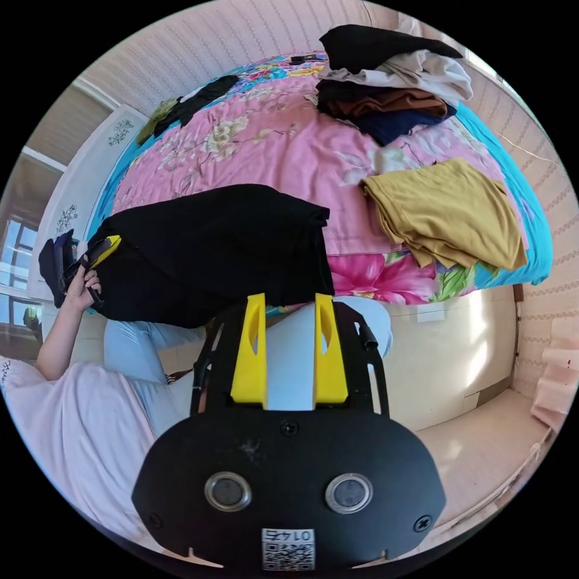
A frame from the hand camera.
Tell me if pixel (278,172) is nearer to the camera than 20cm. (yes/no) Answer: No
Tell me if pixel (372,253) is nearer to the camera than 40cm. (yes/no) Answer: Yes
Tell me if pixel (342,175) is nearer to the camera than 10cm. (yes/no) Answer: No
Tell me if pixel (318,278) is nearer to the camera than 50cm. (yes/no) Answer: Yes
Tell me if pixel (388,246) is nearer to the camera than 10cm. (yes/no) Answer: No
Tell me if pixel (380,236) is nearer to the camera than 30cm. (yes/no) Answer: Yes
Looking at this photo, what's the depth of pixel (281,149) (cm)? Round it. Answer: The depth at pixel (281,149) is 27cm.
